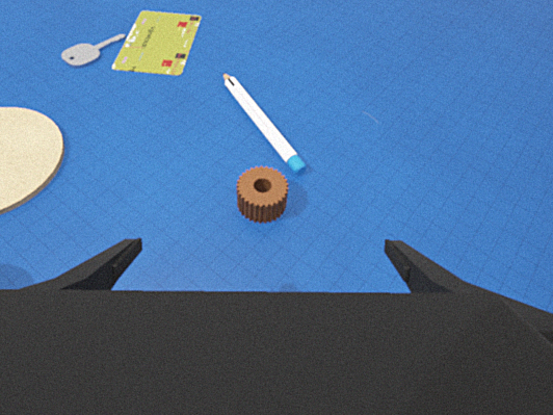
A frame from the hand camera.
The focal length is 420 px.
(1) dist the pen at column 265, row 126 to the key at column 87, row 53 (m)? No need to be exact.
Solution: 0.16 metres
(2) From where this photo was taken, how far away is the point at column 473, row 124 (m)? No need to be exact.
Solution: 0.30 metres
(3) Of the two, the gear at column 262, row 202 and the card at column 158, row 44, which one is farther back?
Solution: the card
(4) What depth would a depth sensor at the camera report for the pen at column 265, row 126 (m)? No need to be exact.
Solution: 0.27 metres
